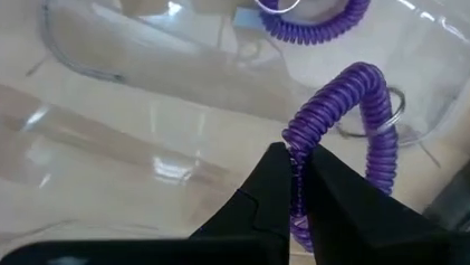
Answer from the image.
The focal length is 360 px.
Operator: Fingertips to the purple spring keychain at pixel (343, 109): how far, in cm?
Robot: 2.0 centimetres
